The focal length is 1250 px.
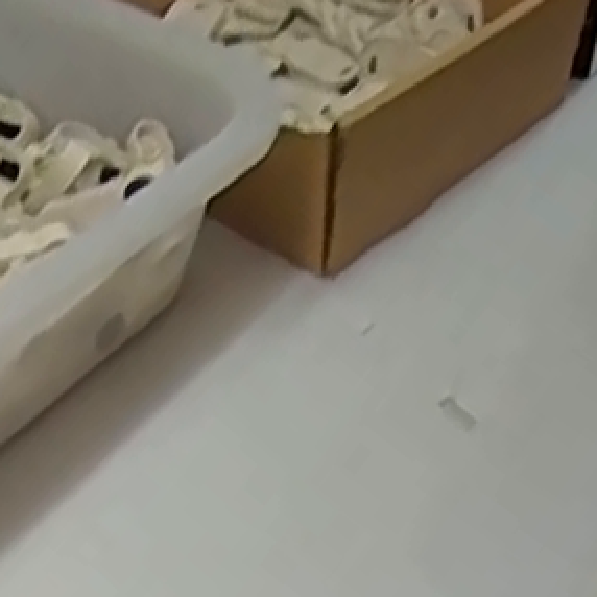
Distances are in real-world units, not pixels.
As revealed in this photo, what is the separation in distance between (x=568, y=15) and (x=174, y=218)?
0.711 feet

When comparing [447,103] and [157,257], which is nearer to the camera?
[157,257]

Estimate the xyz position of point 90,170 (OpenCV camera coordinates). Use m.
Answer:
(-0.078, -0.048, 0.473)

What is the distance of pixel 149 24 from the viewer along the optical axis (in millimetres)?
483

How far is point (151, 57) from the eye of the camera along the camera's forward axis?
19.11 inches

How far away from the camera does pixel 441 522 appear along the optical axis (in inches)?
16.17

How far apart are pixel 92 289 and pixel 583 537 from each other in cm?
18.3

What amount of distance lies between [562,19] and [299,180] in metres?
0.157

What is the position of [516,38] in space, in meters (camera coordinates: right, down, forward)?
(0.092, -0.110, 0.537)

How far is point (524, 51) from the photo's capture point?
0.545 meters

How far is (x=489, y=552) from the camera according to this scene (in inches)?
15.91

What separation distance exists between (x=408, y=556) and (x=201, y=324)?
0.134m

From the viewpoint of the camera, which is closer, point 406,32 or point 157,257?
point 157,257

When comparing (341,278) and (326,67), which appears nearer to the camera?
(341,278)

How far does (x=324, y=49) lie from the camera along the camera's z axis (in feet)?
2.003

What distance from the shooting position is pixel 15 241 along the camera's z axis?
0.431m

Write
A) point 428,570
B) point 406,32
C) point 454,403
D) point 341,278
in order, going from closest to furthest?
point 428,570 → point 454,403 → point 341,278 → point 406,32

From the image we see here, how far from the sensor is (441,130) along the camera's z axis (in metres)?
0.539

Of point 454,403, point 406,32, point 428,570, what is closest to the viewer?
point 428,570

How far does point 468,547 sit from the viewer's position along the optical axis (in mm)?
405

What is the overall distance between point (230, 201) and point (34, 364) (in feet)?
0.463

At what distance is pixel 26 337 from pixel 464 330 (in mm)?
169

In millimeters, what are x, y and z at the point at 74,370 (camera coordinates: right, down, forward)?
(-77, 25, 427)
